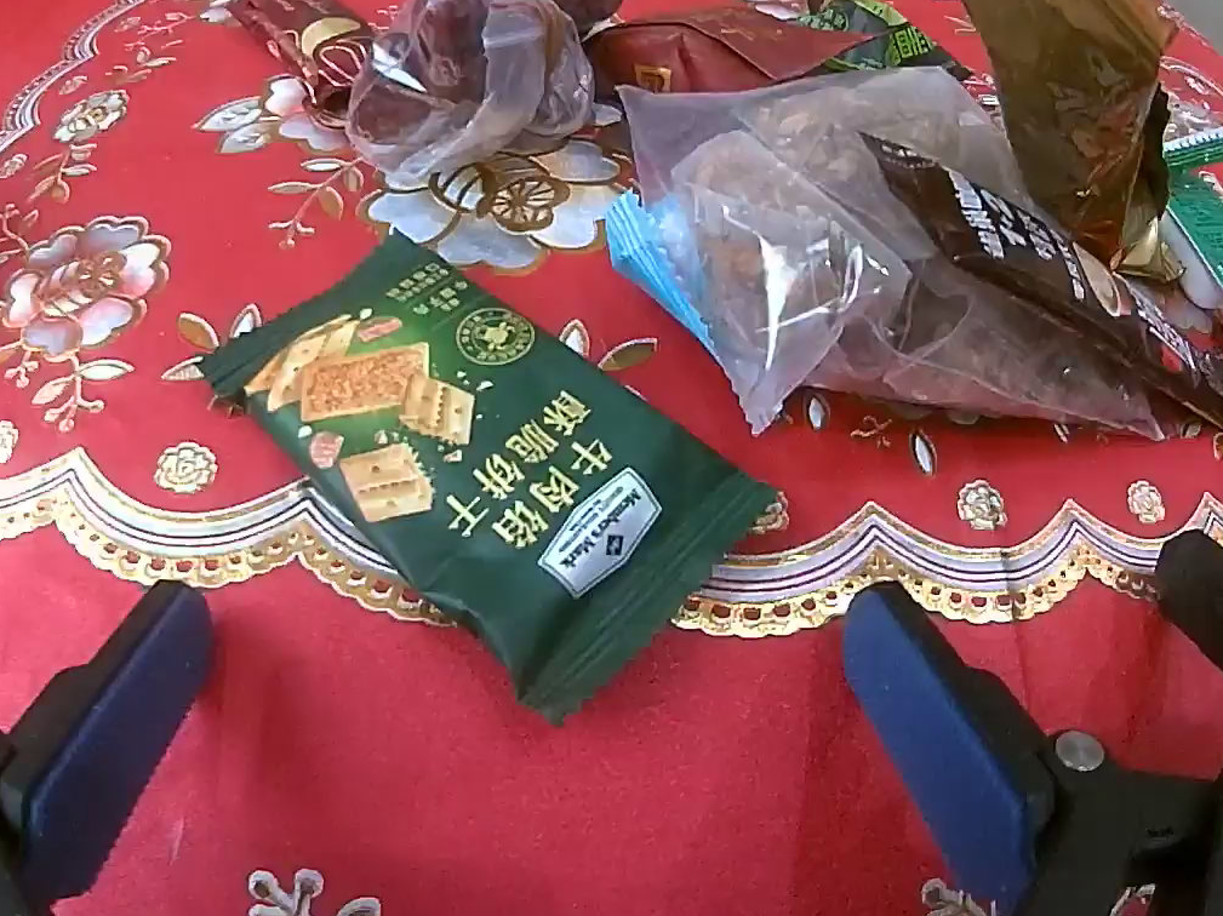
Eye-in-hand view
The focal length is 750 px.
Edge to edge, how wide is the green cracker packet at (531, 497)?
=> 1.8 inches
What is the direct line distance between the green cracker packet at (531, 497) and the black coffee stick packet at (995, 239)?
=> 3.3 inches
What's the depth of the red-brown packet at (295, 15) in this frame?
=> 8.2 inches
